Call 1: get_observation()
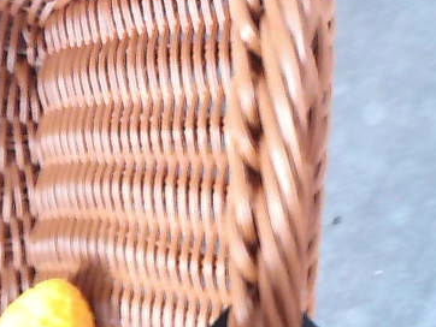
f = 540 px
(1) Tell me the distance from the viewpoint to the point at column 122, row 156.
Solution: The point at column 122, row 156 is at a depth of 209 mm.
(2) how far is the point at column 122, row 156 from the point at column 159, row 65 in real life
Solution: The 3D distance between the point at column 159, row 65 and the point at column 122, row 156 comes to 37 mm.
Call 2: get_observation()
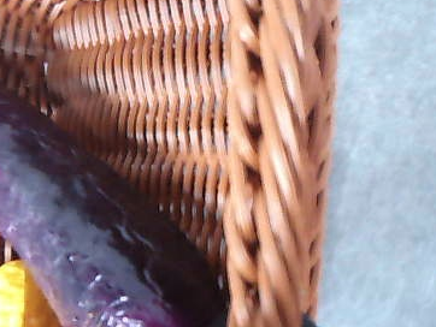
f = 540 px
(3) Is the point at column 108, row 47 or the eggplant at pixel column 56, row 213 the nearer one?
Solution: Comparing the point at column 108, row 47 and the eggplant at pixel column 56, row 213, the smaller distance from the camera belongs to the eggplant at pixel column 56, row 213.
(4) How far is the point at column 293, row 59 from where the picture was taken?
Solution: The distance between the lens and the point at column 293, row 59 is 98 mm.
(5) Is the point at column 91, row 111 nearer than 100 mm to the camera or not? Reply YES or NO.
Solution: NO
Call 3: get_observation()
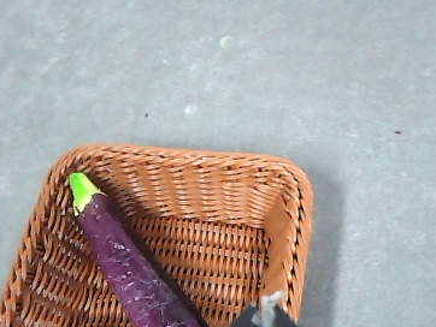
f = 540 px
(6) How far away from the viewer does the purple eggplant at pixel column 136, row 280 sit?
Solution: The purple eggplant at pixel column 136, row 280 lies at roughly 364 mm from the camera.
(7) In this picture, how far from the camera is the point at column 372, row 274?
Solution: The estimated depth of the point at column 372, row 274 from the camera is 393 mm.
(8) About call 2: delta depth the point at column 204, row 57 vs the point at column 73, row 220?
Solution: The additional distance from the camera to the point at column 204, row 57, beyond the point at column 73, row 220, is 36 mm.
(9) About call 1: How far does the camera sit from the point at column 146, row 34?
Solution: The distance between the camera and the point at column 146, row 34 comes out to 206 mm.
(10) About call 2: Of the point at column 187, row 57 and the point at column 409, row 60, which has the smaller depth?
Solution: Between the point at column 187, row 57 and the point at column 409, row 60, the one that comes first in depth is the point at column 187, row 57.
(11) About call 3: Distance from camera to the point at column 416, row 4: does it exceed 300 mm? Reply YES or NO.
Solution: YES
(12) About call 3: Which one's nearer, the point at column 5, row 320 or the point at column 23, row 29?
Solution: When the point at column 5, row 320 and the point at column 23, row 29 are compared by distance to the camera, the closer is the point at column 5, row 320.
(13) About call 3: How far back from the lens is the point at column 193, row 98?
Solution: From where the picture was taken, the point at column 193, row 98 is about 509 mm away.
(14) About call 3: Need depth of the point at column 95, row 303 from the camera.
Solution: The depth at the point at column 95, row 303 is 403 mm.
